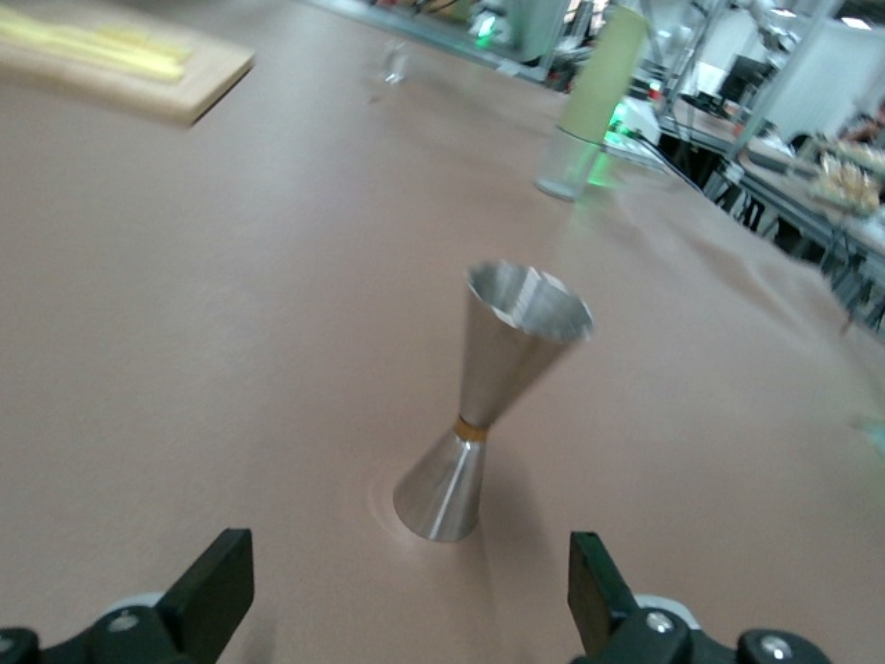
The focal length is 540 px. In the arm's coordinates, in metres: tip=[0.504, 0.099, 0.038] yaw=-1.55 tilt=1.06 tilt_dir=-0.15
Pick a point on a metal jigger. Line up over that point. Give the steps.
Metal jigger: pixel (530, 305)
Going straight down, the gripper lands at: (377, 625)
Error right in the image: about 0.028 m
Error up in the image: about 0.070 m
Image right, in the arm's axes = (cos(yaw), sin(yaw)) = (cos(-1.55), sin(-1.55)) = (0.021, -1.000)
Image up, in the arm's axes = (-sin(yaw), cos(yaw)) = (1.000, 0.021)
Move = error right * image right + error up * image up = 0.028 * (0.021, -1.000) + 0.070 * (1.000, 0.021) = (0.071, -0.027) m
Goal = tip + move = (0.504, 0.099) + (0.071, -0.027) = (0.575, 0.072) m
Length of the move = sqrt(0.071^2 + (-0.027)^2) = 0.076 m
Lined up to begin with (within 0.02 m)? 0.076 >= 0.02, so no
